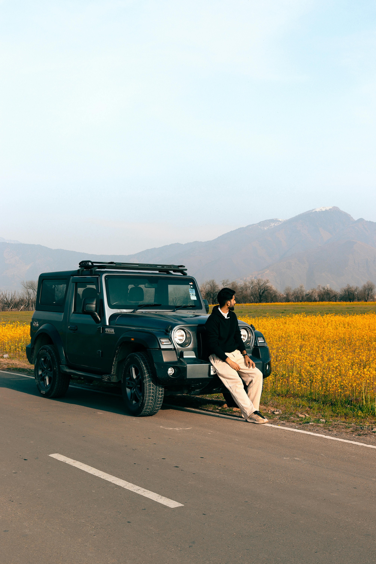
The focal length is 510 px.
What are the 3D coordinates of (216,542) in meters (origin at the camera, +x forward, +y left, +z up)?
(3.57, -0.20, -1.84)

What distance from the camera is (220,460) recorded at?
543cm

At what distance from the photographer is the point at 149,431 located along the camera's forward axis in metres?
6.64

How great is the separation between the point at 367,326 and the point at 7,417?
15429mm

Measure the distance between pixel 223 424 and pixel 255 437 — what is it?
77 cm

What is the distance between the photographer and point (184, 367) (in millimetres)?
6984

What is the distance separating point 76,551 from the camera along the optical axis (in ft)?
11.3

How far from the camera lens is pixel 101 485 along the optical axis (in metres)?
4.65

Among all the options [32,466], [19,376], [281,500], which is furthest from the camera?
[19,376]

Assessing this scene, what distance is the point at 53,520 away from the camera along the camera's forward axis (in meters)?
3.93

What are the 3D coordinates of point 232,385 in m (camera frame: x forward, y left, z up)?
(7.19, -0.64, -1.48)

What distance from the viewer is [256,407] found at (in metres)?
7.46

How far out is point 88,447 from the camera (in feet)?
19.2

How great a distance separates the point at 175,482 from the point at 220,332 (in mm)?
2779

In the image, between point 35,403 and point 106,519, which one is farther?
point 35,403

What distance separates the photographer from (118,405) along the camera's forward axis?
27.9ft

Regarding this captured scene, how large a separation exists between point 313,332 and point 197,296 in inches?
339

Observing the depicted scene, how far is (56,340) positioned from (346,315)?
25.6 meters

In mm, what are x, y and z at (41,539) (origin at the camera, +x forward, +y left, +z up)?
(3619, 1051, -1840)

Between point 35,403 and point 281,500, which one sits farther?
point 35,403

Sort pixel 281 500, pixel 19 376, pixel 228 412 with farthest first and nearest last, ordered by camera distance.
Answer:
pixel 19 376 > pixel 228 412 > pixel 281 500

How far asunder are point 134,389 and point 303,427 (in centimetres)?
250
